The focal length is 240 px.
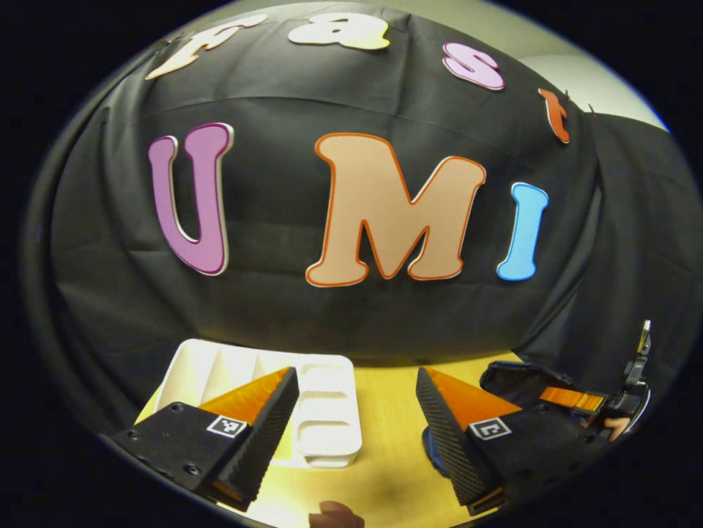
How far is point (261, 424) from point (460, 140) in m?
0.538

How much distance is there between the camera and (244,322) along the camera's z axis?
1.571ft

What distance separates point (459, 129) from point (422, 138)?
3.80 inches

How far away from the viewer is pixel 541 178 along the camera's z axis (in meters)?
0.429

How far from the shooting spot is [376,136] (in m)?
0.354

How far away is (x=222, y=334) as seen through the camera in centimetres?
48.9

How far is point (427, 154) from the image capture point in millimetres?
381

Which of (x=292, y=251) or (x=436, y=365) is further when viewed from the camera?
(x=436, y=365)

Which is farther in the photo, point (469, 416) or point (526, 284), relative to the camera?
point (526, 284)

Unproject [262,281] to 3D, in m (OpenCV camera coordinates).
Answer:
(-0.177, 0.040, 0.441)

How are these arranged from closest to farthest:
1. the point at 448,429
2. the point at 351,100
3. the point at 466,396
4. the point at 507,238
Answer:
the point at 448,429, the point at 466,396, the point at 351,100, the point at 507,238

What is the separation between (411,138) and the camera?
36.9cm

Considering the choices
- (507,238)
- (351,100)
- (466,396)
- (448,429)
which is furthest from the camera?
(507,238)

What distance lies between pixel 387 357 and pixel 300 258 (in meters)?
0.373

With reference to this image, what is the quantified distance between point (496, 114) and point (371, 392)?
0.838m

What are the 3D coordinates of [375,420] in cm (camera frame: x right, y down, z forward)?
(5.1, 40.9, 42.7)

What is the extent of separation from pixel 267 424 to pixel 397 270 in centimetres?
40.3

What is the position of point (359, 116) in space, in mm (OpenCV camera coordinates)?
(12, -303, 348)

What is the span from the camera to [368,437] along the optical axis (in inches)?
14.86

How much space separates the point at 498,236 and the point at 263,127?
22.09 inches

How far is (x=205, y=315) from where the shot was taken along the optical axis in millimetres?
466

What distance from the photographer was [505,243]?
1.584ft

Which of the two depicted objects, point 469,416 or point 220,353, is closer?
point 469,416
